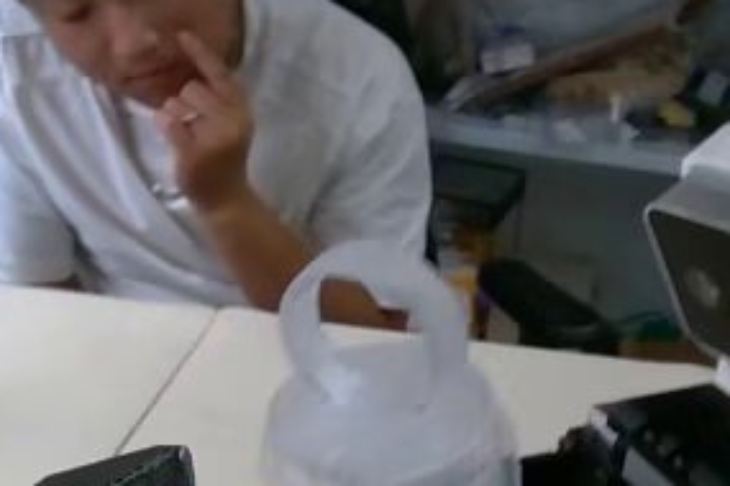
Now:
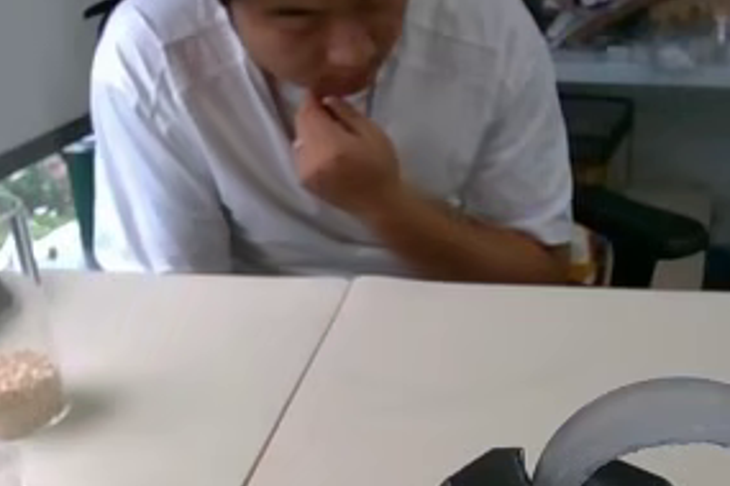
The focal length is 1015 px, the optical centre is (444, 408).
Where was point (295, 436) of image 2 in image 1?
hidden
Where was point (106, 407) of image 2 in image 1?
out of view
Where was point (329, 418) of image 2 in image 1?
hidden
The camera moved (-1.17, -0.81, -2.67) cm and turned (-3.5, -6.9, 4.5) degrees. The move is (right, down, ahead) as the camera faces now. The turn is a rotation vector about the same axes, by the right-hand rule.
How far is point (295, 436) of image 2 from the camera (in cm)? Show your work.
Same point in image 1: hidden, so can't triangulate
Estimated depth: about 55.0 cm
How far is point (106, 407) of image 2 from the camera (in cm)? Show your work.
Same point in image 1: out of view, so can't triangulate
Estimated depth: about 57.9 cm
